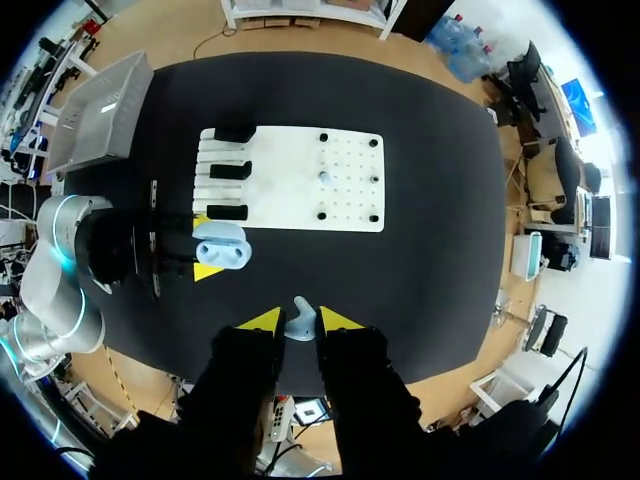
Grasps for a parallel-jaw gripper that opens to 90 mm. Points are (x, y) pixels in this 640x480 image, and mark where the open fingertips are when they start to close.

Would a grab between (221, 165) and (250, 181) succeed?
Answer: No

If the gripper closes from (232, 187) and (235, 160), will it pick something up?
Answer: Yes

